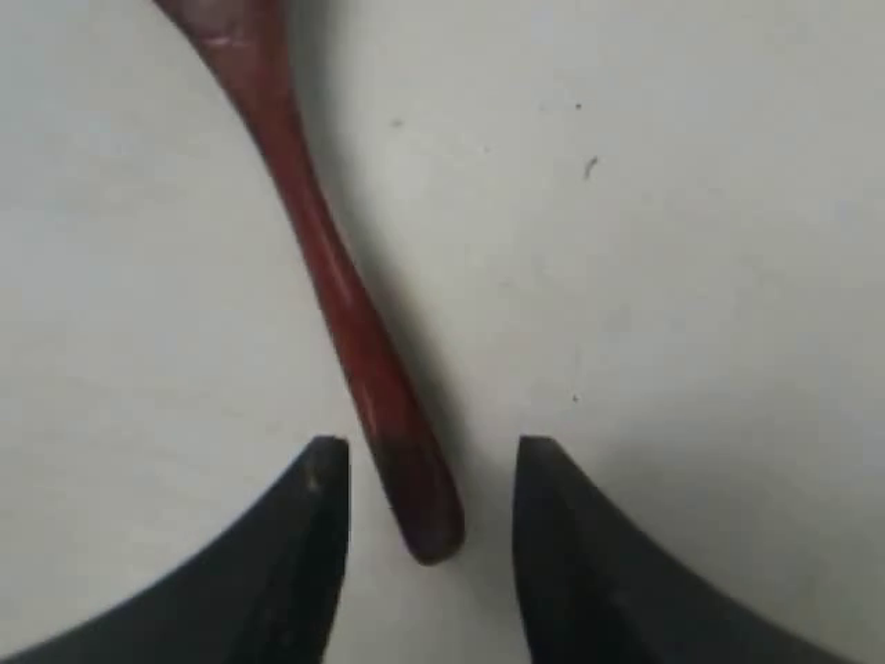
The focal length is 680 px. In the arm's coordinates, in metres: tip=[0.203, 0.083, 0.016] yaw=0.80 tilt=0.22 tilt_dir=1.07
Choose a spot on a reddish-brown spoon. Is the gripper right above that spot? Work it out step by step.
Reddish-brown spoon: at (238, 35)
Spot straight below the gripper: (414, 428)
Offset right in the image ~ -0.030 m
Offset up in the image ~ 0.074 m
Image right, in the arm's axes = (cos(yaw), sin(yaw)) = (cos(0.80), sin(0.80)) = (0.697, 0.717)
Image up, in the arm's axes = (-sin(yaw), cos(yaw)) = (-0.717, 0.697)
Move = offset right * image right + offset up * image up = -0.030 * (0.697, 0.717) + 0.074 * (-0.717, 0.697) = (-0.074, 0.030) m
Target = tip + move = (0.203, 0.083) + (-0.074, 0.030) = (0.129, 0.113) m
Length of the move = sqrt((-0.074)**2 + 0.030**2) = 0.080 m
Lined up (within 0.02 m)? 0.080 >= 0.02, so no
